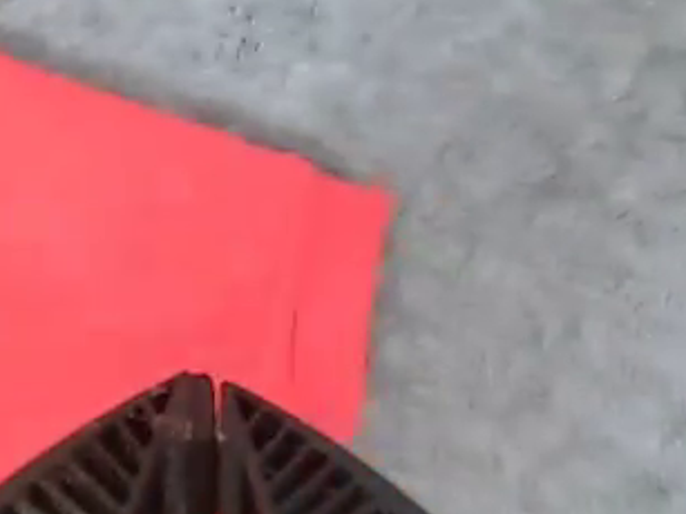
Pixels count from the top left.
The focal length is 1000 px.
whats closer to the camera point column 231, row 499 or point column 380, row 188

Point column 231, row 499 is in front.

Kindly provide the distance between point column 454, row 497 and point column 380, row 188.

About 8.3 cm apart.

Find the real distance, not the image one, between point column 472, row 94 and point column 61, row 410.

Close to 12.0 cm.

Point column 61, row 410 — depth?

I'd say 22.7 cm.

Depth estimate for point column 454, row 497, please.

It's roughly 26.0 cm from the lens.

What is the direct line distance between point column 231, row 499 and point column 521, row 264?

Best guess: 14.8 cm.

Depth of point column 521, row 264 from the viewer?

Maybe 25.3 cm.

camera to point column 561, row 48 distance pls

24.3 cm or so.

